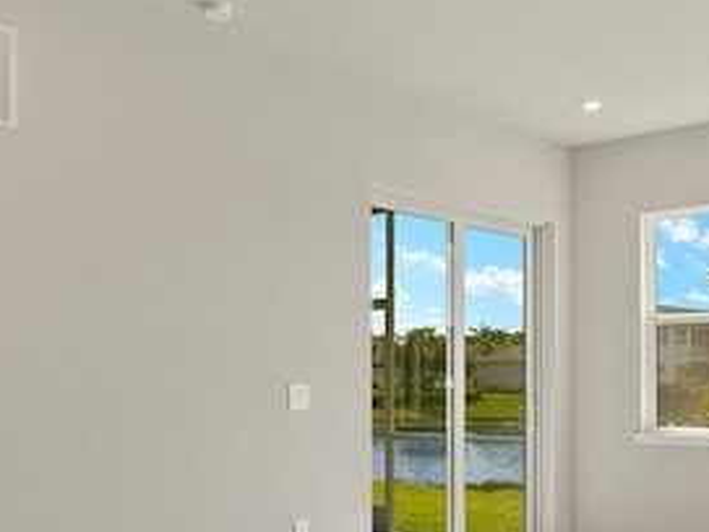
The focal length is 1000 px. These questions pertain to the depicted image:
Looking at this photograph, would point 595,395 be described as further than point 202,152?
Yes

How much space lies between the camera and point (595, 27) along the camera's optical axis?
4.27m

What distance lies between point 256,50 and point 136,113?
2.31ft

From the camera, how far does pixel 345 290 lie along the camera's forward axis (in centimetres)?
503

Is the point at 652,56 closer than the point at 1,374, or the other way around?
the point at 1,374

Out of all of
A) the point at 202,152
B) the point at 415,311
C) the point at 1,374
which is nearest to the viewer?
the point at 1,374

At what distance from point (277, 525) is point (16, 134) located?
1.98 m

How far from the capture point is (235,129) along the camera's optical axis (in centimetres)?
466

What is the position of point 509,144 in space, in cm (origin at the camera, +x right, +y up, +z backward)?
(94, 73, -604)

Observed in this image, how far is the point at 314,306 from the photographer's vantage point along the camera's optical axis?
4.88 m

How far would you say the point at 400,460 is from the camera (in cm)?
536

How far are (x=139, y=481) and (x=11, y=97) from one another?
5.01 feet

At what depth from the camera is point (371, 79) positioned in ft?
17.0

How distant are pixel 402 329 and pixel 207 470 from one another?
1471mm

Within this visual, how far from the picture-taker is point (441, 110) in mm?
5609

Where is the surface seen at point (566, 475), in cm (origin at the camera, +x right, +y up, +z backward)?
(137, -136, -625)

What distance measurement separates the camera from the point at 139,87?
14.3 feet

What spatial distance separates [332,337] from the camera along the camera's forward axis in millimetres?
4946

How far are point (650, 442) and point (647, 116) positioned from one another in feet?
6.39

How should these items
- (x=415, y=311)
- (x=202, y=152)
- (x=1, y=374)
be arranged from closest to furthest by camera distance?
(x=1, y=374) → (x=202, y=152) → (x=415, y=311)

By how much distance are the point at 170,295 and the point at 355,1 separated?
142 cm

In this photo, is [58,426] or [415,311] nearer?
[58,426]

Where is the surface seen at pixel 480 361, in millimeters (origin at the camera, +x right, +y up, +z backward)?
(749, -563, -5869)
